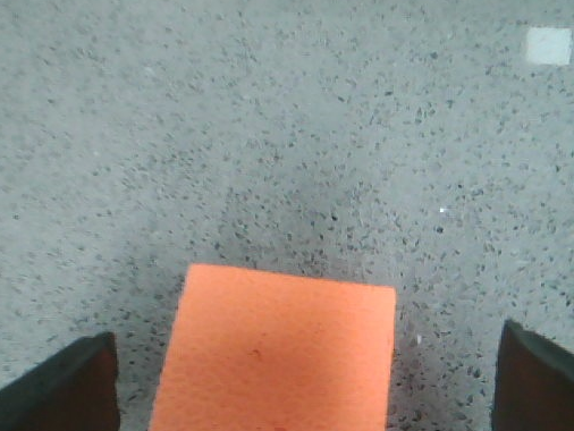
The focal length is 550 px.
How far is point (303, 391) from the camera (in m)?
0.14
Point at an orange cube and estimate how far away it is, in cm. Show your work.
Position in the image: (270, 413)
Edges: (161, 378), (386, 410)
Size in the image = √((386 - 161)² + (410 - 378)²) = 227 px
Real size ≈ 5.9 cm
Distance from the camera = focal length × real size / size in the image = 550 × 5.9 / 227 = 14.3 cm
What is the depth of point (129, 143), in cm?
25.1
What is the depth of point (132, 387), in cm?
21.1
